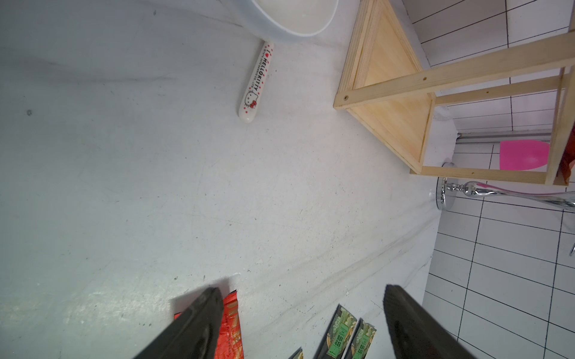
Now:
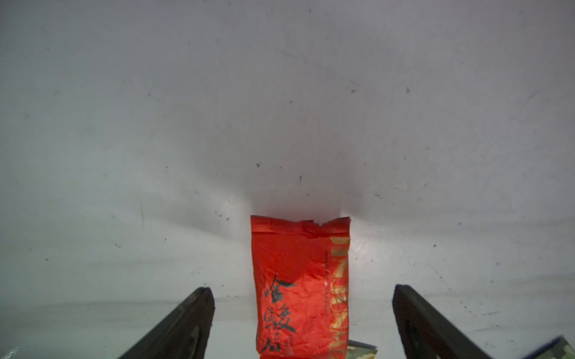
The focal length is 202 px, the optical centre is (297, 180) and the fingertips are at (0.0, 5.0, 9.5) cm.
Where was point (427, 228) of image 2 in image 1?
[274, 278]
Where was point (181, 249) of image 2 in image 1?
out of view
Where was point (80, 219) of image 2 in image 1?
out of view
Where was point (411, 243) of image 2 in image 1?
[268, 289]
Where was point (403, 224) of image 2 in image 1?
[263, 281]
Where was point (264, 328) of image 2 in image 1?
out of view
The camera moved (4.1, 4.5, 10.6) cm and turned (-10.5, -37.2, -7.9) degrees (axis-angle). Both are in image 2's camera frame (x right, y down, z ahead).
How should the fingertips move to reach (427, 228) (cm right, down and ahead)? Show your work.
In image 1: (274, 278)
Lens distortion: small, but non-square pixels can throw off triangulation
Depth ~ 12.4 cm
Right of the camera = (x - centre x) * depth / focal length = (427 - 297) * 12.4 / 202 = 8.0 cm
Down from the camera = (y - centre y) * depth / focal length = (228 - 180) * 12.4 / 202 = 2.9 cm
Offset = (right, down, depth) - fingertips = (8.0, 2.9, 12.4) - (0.0, 5.0, 9.5) = (8.0, -2.1, 2.9) cm
Would closing now pinch that exact spot? no
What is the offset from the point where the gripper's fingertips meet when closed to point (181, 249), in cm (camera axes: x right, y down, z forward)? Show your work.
In image 1: out of view, so can't triangulate
Depth ~ 12.5 cm
Right of the camera ~ -7.2 cm
Down from the camera ~ 4.0 cm
Offset = (right, down, depth) - fingertips = (-7.2, 4.0, 12.5) - (0.0, 5.0, 9.5) = (-7.2, -1.0, 3.0) cm
Would closing now pinch that exact spot? no
